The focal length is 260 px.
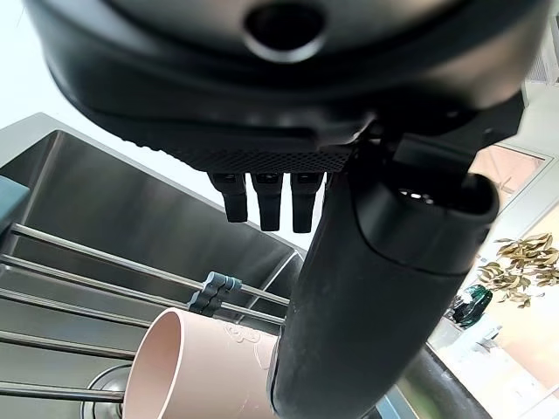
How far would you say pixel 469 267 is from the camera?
0.209 feet

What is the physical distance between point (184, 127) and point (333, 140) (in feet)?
0.112

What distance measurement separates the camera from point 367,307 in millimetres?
67

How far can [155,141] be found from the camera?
0.064 meters

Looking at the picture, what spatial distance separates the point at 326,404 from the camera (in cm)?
8.7

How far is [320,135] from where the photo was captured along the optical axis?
0.060 meters

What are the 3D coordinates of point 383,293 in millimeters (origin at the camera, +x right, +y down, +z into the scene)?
(22, 18, 65)

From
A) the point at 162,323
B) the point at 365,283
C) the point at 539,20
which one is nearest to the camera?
the point at 539,20

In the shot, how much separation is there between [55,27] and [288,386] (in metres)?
0.107

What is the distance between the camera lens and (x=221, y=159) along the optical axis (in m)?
0.080

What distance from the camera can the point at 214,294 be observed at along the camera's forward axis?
0.292 metres

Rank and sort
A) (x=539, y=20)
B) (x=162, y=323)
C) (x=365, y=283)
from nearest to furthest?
1. (x=539, y=20)
2. (x=365, y=283)
3. (x=162, y=323)

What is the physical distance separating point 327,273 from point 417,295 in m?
0.022

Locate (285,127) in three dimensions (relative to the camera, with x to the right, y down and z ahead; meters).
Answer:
(-0.002, -0.020, 0.059)

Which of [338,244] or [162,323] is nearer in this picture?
[338,244]

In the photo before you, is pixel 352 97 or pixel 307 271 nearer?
pixel 352 97

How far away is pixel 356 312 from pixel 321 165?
4.2 cm

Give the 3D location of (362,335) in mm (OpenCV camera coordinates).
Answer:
(19, 31, 70)

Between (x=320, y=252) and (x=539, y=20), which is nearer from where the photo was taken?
(x=539, y=20)

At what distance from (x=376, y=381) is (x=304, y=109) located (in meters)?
0.075

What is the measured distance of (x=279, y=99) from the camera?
53mm

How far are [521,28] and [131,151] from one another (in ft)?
1.784

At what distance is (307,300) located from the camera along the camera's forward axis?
0.077 metres
